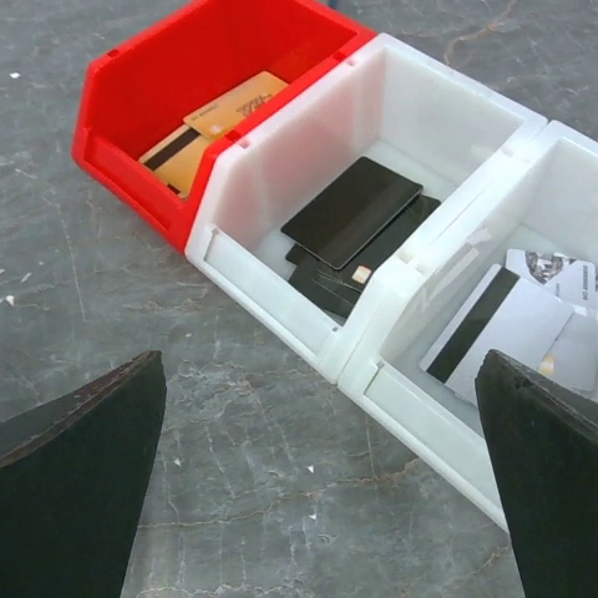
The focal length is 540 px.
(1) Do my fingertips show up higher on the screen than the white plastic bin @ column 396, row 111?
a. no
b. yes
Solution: a.
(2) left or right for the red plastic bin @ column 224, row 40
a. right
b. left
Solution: b.
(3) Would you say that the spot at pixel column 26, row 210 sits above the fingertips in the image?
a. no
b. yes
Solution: b.
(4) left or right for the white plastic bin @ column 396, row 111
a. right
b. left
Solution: a.
